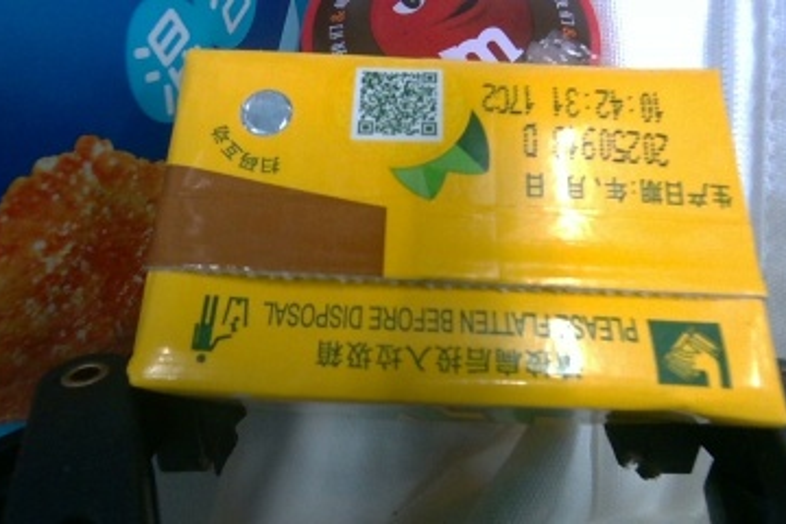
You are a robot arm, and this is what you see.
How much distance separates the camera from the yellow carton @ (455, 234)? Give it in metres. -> 0.066 metres
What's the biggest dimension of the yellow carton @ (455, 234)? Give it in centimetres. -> 8.3 centimetres
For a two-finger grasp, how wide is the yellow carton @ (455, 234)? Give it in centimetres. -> 5.0 centimetres
